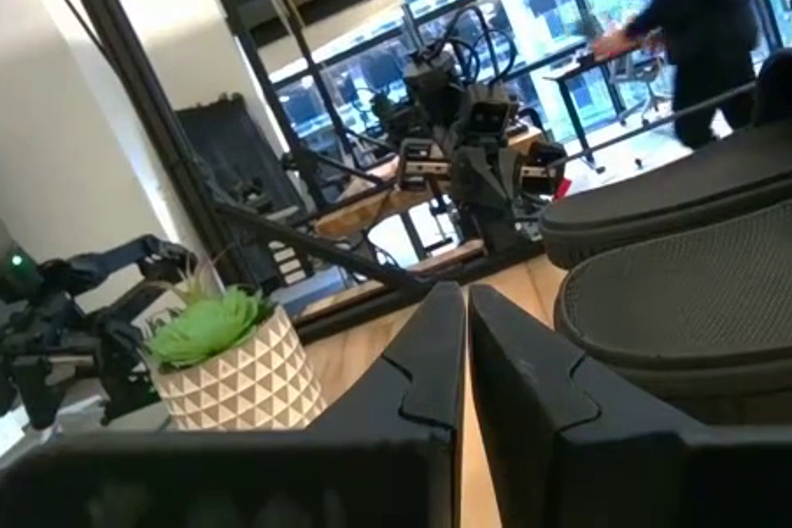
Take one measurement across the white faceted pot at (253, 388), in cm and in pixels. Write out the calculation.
Real size: about 12.4 cm
Edges: (175, 425), (305, 360)
Apparent size = sqrt((305 - 175)^2 + (425 - 360)^2) = 145 px
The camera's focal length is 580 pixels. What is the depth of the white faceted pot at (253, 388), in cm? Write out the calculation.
Distance = focal length * real size / apparent size = 580 * 12.4 / 145 = 49.6 cm
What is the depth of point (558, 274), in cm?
65.9
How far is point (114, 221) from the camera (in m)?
3.65
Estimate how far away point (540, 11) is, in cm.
410.2
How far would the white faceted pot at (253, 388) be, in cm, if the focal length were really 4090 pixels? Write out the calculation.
Distance = focal length * real size / apparent size = 4090 * 12.4 / 145 = 349.8 cm
